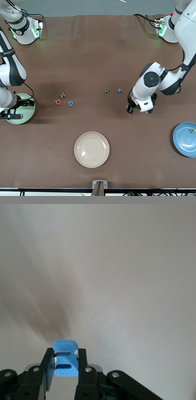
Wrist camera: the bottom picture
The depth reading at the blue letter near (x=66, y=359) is 6 in.
